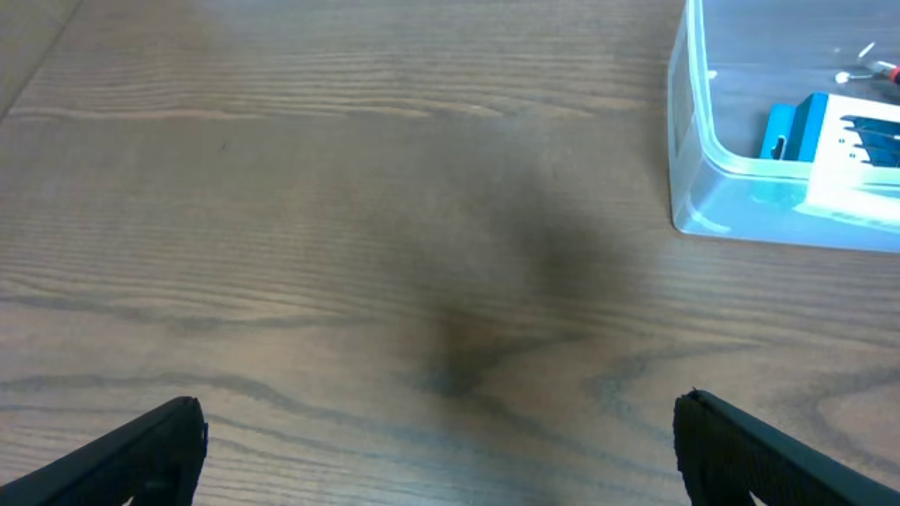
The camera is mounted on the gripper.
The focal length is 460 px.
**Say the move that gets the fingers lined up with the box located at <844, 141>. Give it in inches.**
right 10.4 inches, up 0.2 inches

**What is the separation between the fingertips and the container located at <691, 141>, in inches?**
9.5 inches

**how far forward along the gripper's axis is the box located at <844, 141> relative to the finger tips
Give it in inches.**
9.3 inches

